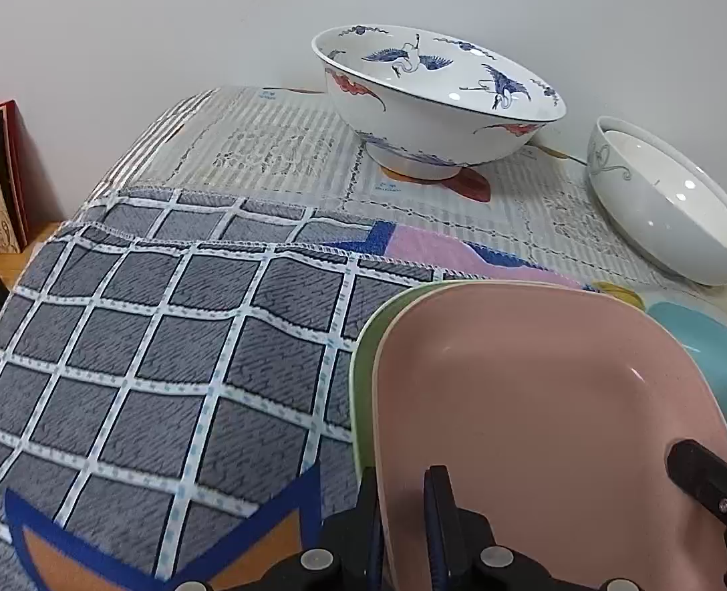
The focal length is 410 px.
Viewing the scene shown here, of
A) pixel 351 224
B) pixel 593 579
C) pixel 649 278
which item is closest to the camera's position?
pixel 593 579

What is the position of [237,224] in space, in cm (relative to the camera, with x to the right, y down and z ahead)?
(-7.0, -4.1, 22.1)

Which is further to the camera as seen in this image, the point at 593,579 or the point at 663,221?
the point at 663,221

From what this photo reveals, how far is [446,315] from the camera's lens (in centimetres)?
15.1

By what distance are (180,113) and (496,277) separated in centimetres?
30.2

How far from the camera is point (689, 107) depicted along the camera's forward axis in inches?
12.12

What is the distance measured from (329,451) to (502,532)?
0.071m

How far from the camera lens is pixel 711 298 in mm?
279

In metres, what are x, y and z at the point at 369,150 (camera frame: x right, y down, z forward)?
(0.003, -0.110, 0.299)

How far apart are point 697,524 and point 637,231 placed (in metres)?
0.228

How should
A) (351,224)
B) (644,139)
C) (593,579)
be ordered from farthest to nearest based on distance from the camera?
1. (644,139)
2. (351,224)
3. (593,579)

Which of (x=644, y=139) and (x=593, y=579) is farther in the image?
(x=644, y=139)

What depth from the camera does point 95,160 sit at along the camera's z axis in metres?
0.423

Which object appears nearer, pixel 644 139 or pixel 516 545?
pixel 516 545

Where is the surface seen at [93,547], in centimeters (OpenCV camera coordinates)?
(-9.1, 7.4, 9.3)

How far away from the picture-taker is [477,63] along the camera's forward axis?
312 mm

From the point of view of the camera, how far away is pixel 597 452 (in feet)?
0.444

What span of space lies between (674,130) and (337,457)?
1.536ft

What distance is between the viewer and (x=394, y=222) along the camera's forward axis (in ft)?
0.773

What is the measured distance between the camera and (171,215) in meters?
0.224

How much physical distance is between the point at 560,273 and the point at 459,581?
0.748ft

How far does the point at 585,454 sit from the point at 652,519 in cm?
4.1

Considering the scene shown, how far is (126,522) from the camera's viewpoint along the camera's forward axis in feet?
0.340
